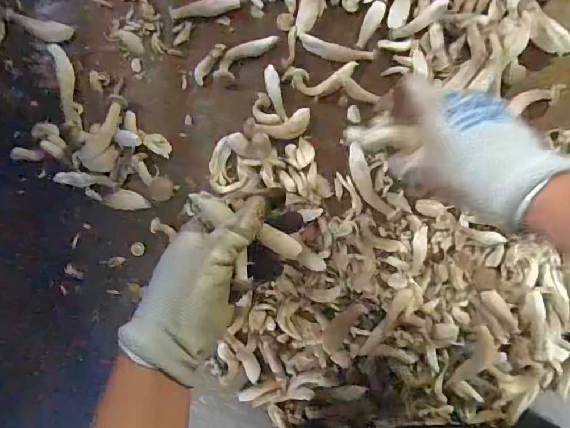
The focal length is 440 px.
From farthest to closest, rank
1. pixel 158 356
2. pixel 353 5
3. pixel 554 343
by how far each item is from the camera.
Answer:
pixel 353 5
pixel 554 343
pixel 158 356

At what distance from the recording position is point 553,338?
39.2 cm

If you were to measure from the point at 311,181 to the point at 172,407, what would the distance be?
233mm

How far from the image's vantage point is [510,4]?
1.323ft

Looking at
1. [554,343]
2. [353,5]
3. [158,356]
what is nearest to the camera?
[158,356]

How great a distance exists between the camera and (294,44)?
1.428 feet

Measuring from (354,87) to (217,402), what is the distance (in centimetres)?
34.3

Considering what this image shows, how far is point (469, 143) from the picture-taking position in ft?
0.927

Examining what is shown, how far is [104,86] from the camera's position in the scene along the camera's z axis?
0.465m

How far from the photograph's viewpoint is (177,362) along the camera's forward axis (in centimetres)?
31.5

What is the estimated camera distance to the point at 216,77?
0.437 m

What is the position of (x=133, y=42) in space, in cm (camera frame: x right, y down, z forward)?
(-15.7, -17.7, 46.1)

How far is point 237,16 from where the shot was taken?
0.446 meters

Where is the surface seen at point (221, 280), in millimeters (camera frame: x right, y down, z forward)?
(-47, 49, 329)

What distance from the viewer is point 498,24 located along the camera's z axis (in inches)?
16.14

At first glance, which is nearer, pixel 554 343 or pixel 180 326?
pixel 180 326

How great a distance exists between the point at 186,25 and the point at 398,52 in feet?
0.703

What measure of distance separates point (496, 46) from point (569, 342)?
0.276m

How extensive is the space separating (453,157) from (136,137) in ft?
1.005

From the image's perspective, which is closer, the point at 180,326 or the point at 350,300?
the point at 180,326

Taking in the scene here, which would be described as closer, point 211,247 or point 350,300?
point 211,247

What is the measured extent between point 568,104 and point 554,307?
186mm

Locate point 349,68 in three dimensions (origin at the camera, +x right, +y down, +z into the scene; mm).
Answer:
(63, -141, 431)
